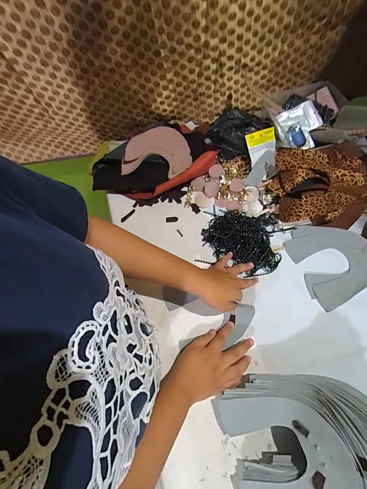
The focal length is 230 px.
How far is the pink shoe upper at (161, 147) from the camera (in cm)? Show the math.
Edges: (121, 160), (192, 160)
Actual span ≈ 18.0 cm
Span in the image = 192 − 121 = 71 px
Distance = focal length × actual span ÷ span in the image = 230 × 18.0 ÷ 71 = 58.3 cm
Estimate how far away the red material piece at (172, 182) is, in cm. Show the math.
Edges: (128, 198), (217, 152)
Actual span ≈ 23.6 cm
Span in the image = √((217 − 128)² + (198 − 152)²) = 100 px
Distance = focal length × actual span ÷ span in the image = 230 × 23.6 ÷ 100 = 54.3 cm
